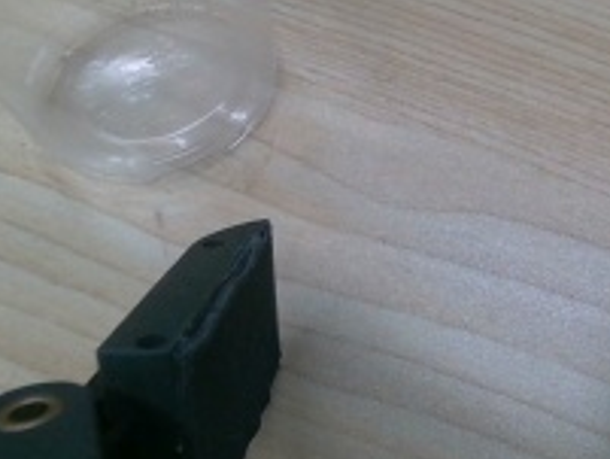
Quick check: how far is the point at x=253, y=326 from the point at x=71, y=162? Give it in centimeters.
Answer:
6.8 centimeters
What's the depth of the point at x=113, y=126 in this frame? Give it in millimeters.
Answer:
132 millimeters
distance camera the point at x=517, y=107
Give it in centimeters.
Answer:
12.5 centimeters
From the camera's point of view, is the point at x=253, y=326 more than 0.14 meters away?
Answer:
no
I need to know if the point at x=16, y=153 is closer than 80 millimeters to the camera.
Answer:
no
